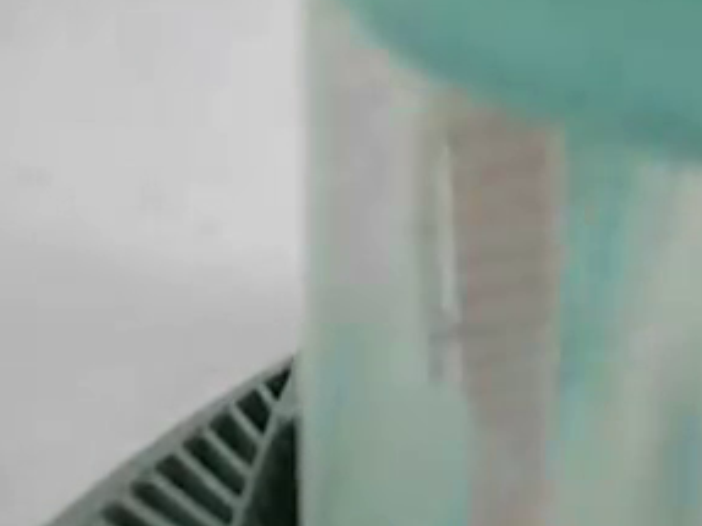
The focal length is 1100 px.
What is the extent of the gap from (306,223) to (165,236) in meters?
0.038

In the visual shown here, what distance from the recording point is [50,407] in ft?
0.876

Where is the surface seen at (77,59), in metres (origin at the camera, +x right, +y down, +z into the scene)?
(-0.086, -0.064, 0.346)

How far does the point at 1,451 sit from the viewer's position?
0.260 m

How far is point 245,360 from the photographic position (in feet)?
0.900

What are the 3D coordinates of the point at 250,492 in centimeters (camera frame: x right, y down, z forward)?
(-0.9, 2.1, 10.5)

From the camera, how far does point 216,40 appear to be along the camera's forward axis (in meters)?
0.351

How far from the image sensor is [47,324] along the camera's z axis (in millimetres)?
282

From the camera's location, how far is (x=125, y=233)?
0.987 feet

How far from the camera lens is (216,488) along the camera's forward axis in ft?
0.343

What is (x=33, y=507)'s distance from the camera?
0.251 metres

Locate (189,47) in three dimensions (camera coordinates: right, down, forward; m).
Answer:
(-0.051, -0.068, 0.349)

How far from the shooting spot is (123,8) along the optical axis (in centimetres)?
36.1
